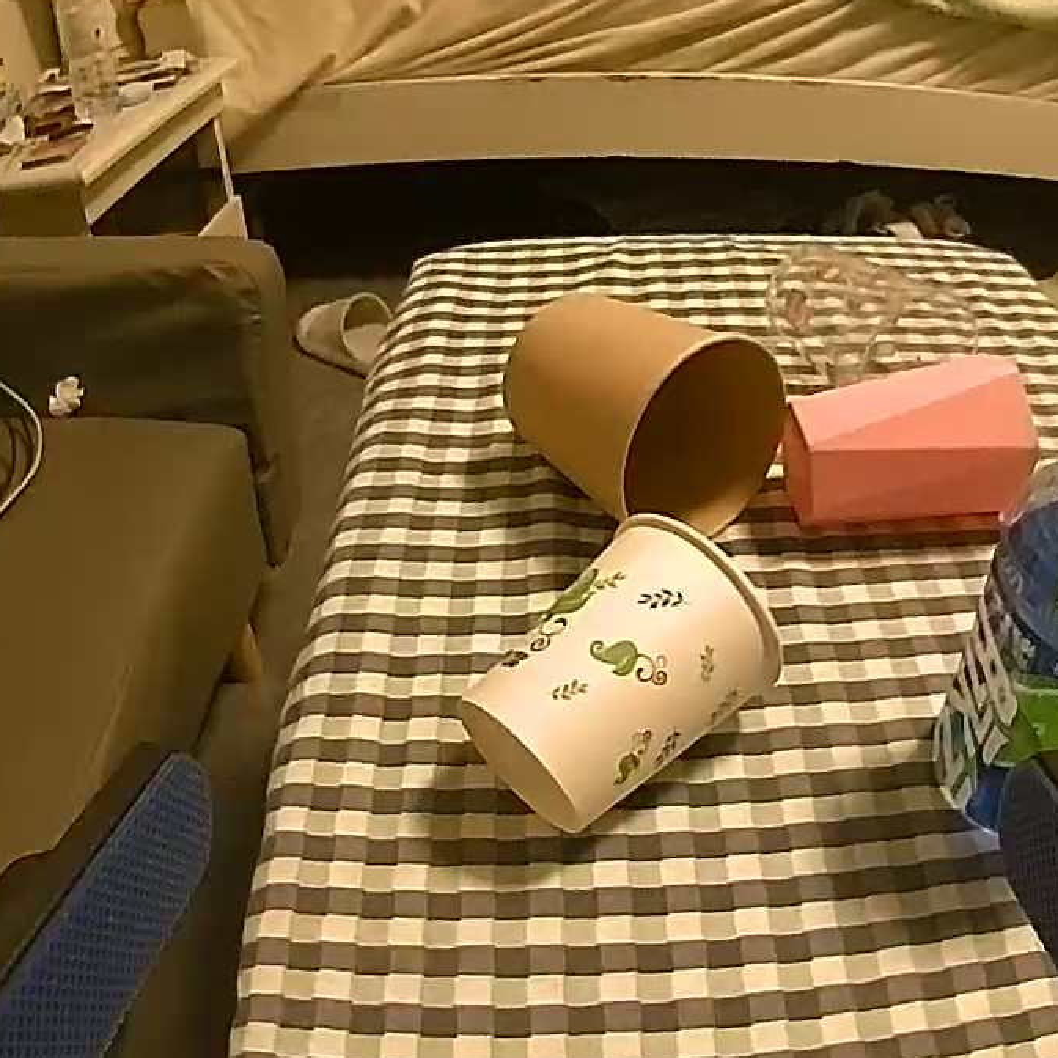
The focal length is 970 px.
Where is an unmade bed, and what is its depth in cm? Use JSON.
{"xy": [719, 32], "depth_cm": 132.5}
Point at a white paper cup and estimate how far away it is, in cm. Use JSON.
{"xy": [621, 692], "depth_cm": 26.2}
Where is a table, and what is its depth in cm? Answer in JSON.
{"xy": [639, 1054], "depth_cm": 22.7}
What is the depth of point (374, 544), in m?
0.382
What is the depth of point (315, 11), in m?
1.322
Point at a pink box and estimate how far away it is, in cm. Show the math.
Position in the image: (906, 448)
Endpoints: (905, 373), (916, 524)
Apparent size = √((916 − 905)² + (524 − 373)²) = 151 px
True size ≈ 6.0 cm
Depth = focal length × true size / apparent size = 970 × 6.0 / 151 = 38.5 cm
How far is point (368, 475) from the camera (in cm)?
41.7
